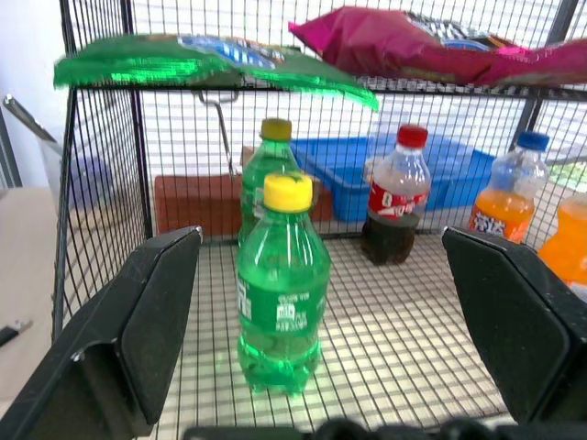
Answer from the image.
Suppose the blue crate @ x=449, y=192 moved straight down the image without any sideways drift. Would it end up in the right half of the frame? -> yes
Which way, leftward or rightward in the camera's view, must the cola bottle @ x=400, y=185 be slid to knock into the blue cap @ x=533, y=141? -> rightward
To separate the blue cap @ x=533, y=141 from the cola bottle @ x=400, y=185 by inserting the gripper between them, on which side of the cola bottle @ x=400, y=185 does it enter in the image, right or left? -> right
